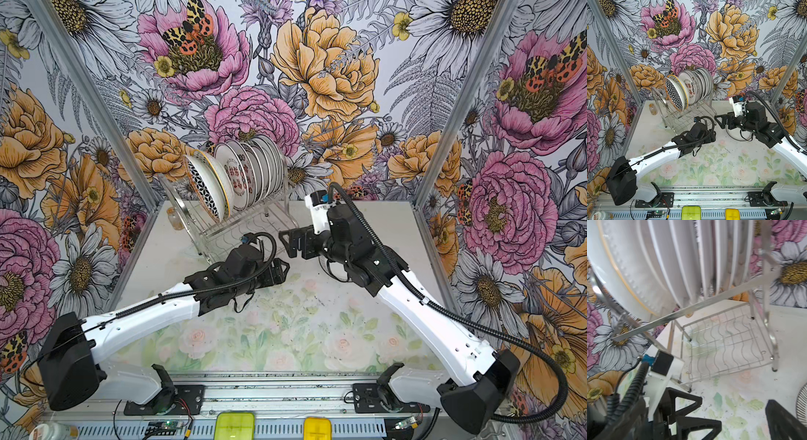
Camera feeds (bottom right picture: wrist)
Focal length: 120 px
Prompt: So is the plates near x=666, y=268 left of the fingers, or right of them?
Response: left

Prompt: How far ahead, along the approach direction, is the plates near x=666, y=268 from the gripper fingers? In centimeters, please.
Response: 13.4 centimeters

